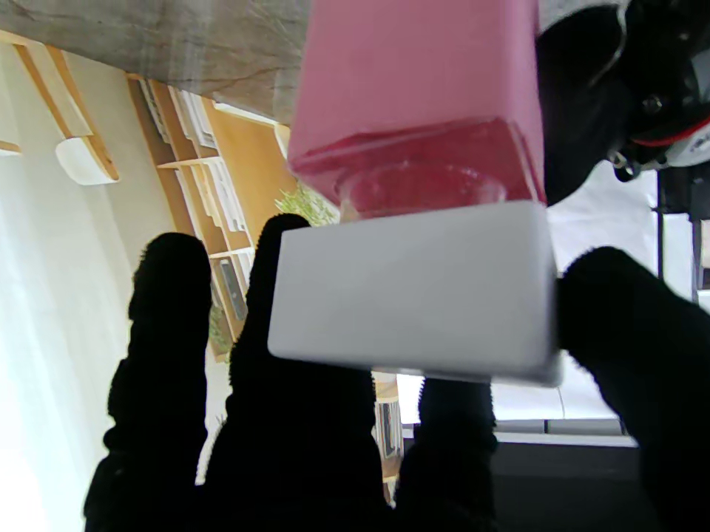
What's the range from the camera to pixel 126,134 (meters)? Approx. 0.420 meters
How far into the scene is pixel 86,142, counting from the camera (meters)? Approx. 0.379 meters
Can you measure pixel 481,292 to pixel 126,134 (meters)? Approx. 0.459 meters
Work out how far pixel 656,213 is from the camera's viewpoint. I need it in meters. Approx. 1.513 meters
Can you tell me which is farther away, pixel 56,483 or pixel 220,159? Pixel 220,159
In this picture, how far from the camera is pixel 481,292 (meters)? Approx. 0.075 meters
